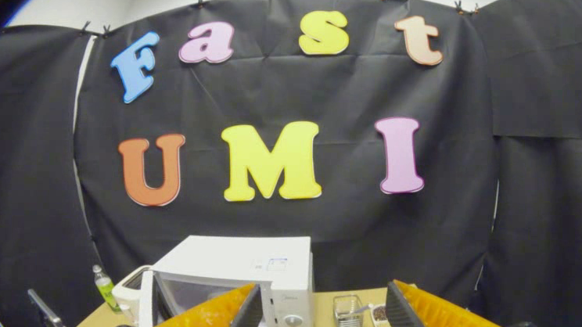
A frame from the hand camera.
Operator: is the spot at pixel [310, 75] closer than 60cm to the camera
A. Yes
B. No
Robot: B. No
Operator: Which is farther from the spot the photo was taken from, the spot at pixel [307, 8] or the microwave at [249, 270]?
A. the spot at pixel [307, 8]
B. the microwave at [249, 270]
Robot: A. the spot at pixel [307, 8]
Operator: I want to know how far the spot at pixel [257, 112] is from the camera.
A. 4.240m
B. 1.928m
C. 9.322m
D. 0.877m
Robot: D. 0.877m
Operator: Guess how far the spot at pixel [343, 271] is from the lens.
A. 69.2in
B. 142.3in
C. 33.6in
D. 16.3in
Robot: C. 33.6in
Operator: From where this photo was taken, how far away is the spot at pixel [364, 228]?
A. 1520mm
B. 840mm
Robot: B. 840mm
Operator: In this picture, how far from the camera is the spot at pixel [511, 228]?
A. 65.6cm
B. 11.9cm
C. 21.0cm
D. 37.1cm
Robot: A. 65.6cm
